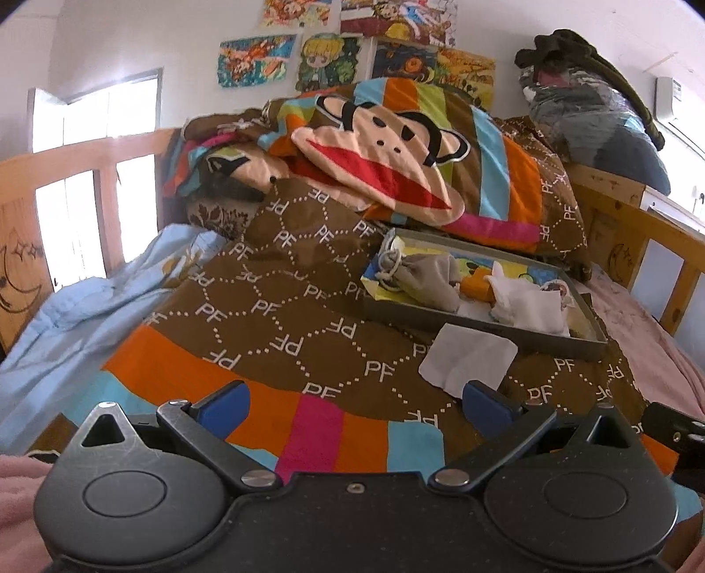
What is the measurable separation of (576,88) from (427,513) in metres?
1.337

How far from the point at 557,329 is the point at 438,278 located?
0.579ft

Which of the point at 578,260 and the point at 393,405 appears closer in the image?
the point at 393,405

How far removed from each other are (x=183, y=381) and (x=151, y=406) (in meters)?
0.041

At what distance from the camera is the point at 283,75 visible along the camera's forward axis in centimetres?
115.3

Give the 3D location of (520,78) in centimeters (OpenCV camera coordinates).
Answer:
(67.8, -93.8, 100.3)

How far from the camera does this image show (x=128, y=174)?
1.548 feet

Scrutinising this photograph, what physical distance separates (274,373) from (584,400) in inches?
13.60

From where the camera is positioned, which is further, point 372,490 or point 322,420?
point 322,420

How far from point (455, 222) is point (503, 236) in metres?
0.101

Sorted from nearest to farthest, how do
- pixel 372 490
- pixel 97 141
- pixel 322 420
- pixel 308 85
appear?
1. pixel 372 490
2. pixel 322 420
3. pixel 97 141
4. pixel 308 85

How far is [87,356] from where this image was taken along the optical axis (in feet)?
0.891

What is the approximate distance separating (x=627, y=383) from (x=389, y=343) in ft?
1.127

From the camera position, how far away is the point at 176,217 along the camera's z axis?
63.9cm

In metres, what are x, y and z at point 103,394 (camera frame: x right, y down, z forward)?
(-0.222, 0.079, 0.219)

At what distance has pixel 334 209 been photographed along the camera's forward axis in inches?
22.27

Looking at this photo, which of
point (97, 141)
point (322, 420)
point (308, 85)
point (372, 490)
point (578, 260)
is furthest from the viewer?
point (308, 85)

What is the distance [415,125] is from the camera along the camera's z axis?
62.3cm

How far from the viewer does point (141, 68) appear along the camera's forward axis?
43.25 inches

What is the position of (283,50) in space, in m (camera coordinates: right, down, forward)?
(-0.320, -1.109, 1.096)

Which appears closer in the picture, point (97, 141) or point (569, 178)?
point (97, 141)

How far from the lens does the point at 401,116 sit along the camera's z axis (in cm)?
64.0

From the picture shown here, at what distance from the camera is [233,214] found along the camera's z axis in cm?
60.1
